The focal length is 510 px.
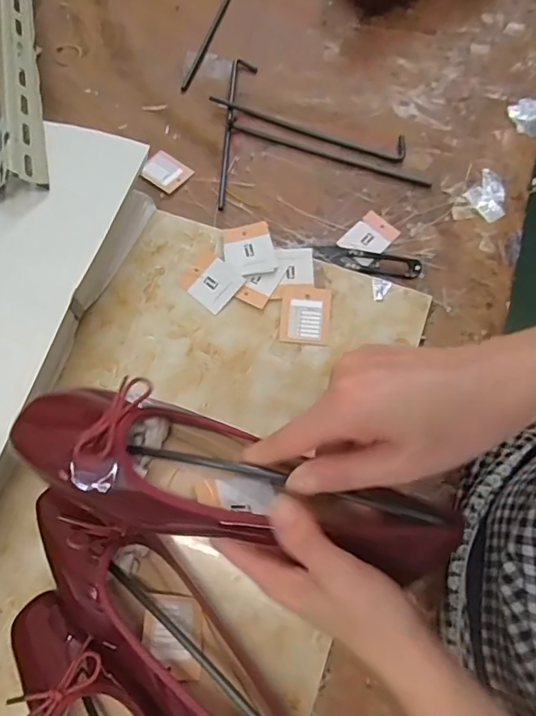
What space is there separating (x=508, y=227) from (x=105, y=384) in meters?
0.41

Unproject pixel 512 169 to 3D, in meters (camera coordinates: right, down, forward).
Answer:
(0.244, -0.190, 0.543)

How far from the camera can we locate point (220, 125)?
550mm

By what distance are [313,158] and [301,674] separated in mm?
468

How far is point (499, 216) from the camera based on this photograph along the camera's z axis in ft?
1.68

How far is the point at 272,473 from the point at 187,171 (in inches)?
14.11

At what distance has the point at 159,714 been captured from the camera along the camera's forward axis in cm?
32.3

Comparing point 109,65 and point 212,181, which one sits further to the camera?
point 109,65

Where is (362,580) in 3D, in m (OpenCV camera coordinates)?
(0.048, 0.116, 0.269)

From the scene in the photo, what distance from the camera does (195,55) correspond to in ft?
1.92

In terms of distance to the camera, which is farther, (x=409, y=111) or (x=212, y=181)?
(x=409, y=111)

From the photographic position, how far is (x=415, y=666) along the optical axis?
270 mm

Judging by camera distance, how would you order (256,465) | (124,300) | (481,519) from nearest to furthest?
1. (256,465)
2. (481,519)
3. (124,300)

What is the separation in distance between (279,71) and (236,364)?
1.170ft

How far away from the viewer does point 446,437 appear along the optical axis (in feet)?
0.81

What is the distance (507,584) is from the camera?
1.009 ft

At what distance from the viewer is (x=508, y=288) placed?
1.648 ft

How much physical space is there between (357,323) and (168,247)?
0.625 ft

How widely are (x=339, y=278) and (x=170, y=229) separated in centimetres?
16.9

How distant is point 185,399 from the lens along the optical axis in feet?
1.42

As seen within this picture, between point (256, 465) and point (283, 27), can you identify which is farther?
point (283, 27)

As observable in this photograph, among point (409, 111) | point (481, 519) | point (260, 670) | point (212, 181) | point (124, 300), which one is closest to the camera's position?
point (260, 670)

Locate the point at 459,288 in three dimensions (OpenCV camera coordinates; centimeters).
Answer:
(17.4, -6.3, 48.8)
